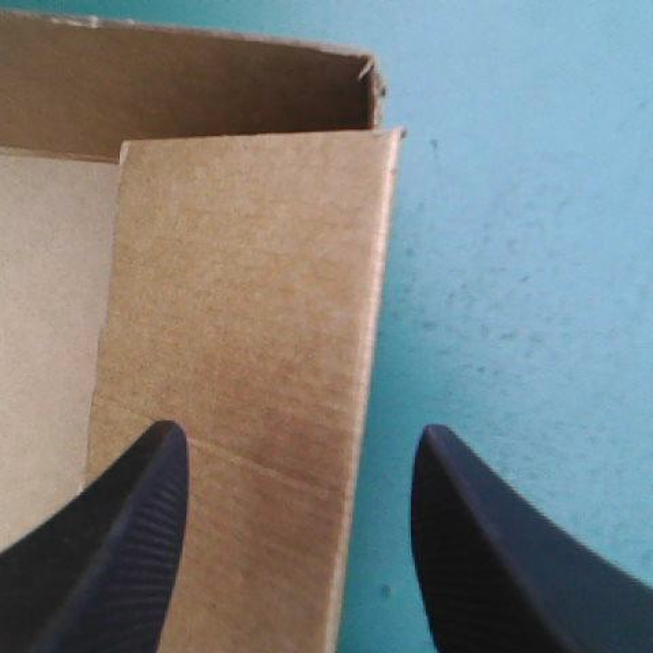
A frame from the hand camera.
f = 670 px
Q: Along the hand's own axes, what displacement gets it to the brown box at column 23, row 139 in cm? No need to be exact. Answer in JSON. Use signs: + is left and up and forward.
A: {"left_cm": 10, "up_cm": 4, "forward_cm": 16}
